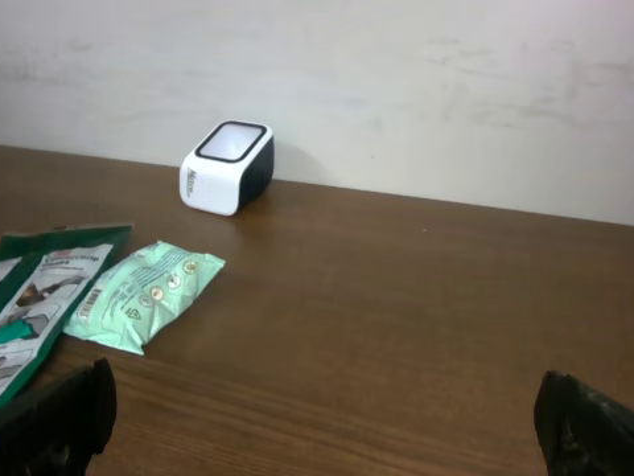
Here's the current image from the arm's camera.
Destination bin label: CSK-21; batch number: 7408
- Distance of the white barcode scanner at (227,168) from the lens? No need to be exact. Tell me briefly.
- Approximately 52 cm.
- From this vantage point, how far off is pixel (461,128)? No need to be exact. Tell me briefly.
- Estimated at 56 cm.
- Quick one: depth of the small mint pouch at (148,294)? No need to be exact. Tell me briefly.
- It's about 33 cm away.
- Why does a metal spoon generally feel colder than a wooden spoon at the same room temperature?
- Metal conducts heat away from the hand more quickly than wood does.
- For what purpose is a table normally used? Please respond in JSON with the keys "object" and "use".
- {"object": "table", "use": "supporting items on a flat surface"}
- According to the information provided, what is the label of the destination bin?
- The label of the destination bin is CSK-21.
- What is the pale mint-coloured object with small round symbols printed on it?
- A sealed plastic packet
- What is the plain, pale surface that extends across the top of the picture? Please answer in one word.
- Wall
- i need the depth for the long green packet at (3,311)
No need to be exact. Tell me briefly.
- It's about 34 cm away.
